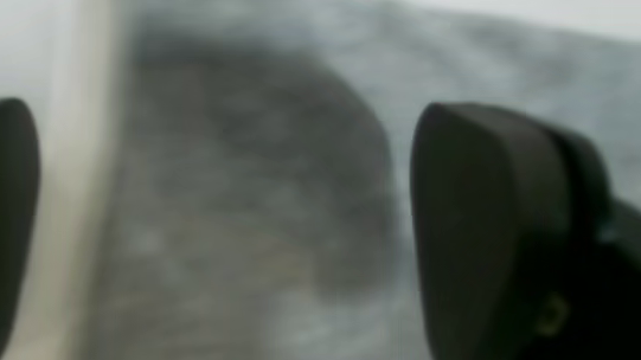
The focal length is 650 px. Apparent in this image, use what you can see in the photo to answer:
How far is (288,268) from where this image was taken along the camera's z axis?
0.129 meters

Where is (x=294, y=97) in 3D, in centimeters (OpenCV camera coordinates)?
(-0.6, -1.7, 13.8)

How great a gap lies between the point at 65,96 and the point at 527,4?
107mm

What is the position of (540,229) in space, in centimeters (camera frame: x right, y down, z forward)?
(2.4, 0.6, 7.6)

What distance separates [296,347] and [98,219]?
4.6cm

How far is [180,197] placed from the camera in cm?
12.8

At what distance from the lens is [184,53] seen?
0.135 m

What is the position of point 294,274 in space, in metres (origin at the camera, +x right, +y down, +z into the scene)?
(-0.006, 0.019, 0.129)

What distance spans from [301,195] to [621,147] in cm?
7.6

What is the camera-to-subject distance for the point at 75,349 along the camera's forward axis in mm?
115

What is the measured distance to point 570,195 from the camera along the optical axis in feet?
0.259

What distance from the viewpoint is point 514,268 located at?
7.7cm

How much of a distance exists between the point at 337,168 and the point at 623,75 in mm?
74

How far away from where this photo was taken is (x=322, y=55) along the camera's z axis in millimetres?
142

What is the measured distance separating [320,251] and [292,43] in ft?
0.149

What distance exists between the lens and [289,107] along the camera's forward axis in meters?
0.138

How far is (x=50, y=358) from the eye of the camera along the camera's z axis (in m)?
0.113

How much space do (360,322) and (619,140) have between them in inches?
2.97
